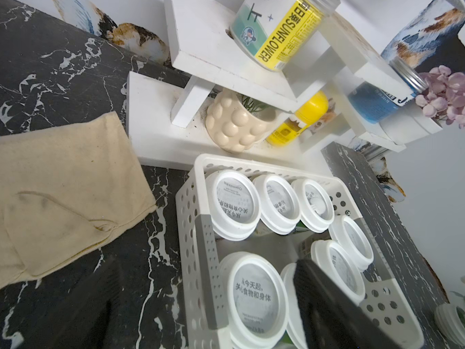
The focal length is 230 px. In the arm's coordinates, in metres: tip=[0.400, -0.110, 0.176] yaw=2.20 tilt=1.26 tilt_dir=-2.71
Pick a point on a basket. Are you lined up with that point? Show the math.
Basket: pixel (195, 225)
Where the gripper would land if it went straight down: (113, 320)
Offset right in the image ≈ 0.050 m
Offset up in the image ≈ 0.072 m
Image right, in the arm's axes = (cos(yaw), sin(yaw)) = (cos(2.20), sin(2.20)) = (-0.589, 0.808)
Image up, in the arm's axes = (-sin(yaw), cos(yaw)) = (-0.808, -0.589)
Move = offset right × image right + offset up × image up = 0.050 × (-0.589, 0.808) + 0.072 × (-0.808, -0.589) = (-0.088, -0.002) m
New position = tip + move = (0.400, -0.110) + (-0.088, -0.002) = (0.312, -0.112) m
Length of the move = √((-0.088)² + (-0.002)²) = 0.088 m
Lined up (within 0.02 m)? 0.088 ≥ 0.02, so no
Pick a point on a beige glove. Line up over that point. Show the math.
Beige glove: pixel (13, 218)
Where the gripper would land if it went straight down: (113, 320)
Offset right in the image ≈ -0.100 m
Offset up in the image ≈ 0.057 m
Image right, in the arm's axes = (cos(yaw), sin(yaw)) = (cos(2.20), sin(2.20)) = (-0.589, 0.808)
Image up, in the arm's axes = (-sin(yaw), cos(yaw)) = (-0.808, -0.589)
Move = offset right × image right + offset up × image up = -0.100 × (-0.589, 0.808) + 0.057 × (-0.808, -0.589) = (0.013, -0.114) m
New position = tip + move = (0.400, -0.110) + (0.013, -0.114) = (0.413, -0.224) m
Length of the move = √(0.013² + (-0.114)²) = 0.115 m
Lined up to begin with (within 0.02 m)? 0.115 ≥ 0.02, so no
